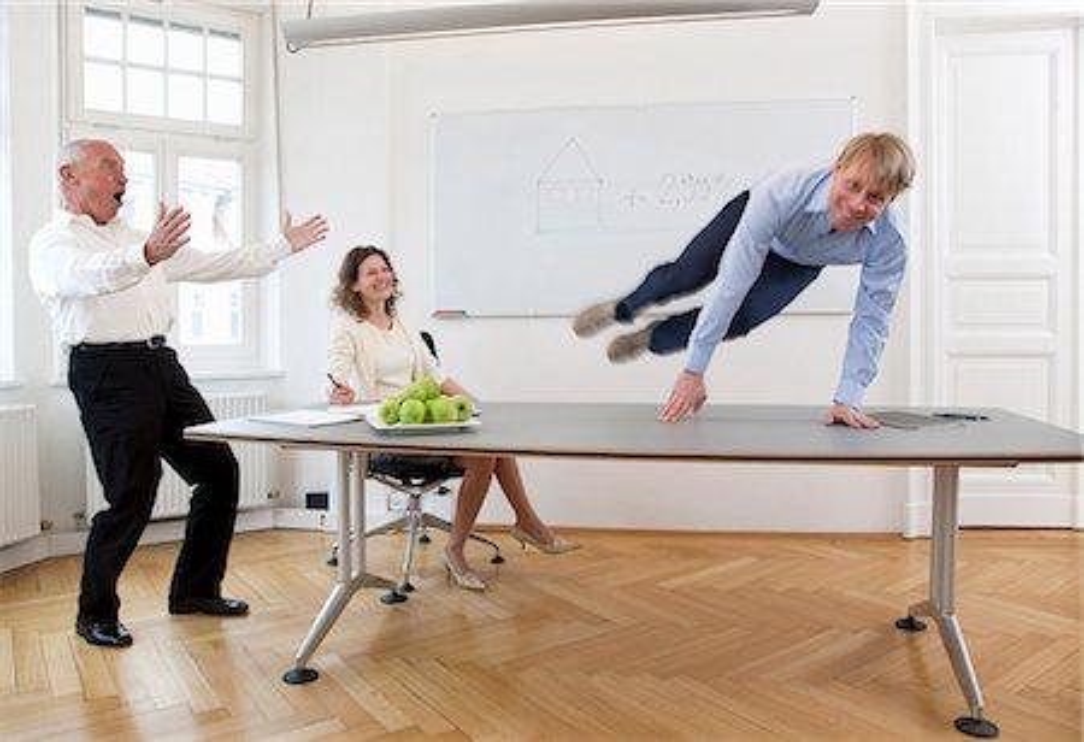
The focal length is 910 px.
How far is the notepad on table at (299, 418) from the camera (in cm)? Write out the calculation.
Edges: (250, 418), (362, 418)
Physical span ≈ 29.2 cm
Span in pixels = 362 − 250 = 112 px
Distance = focal length × physical span / span in pixels = 910 × 29.2 / 112 = 237.2 cm
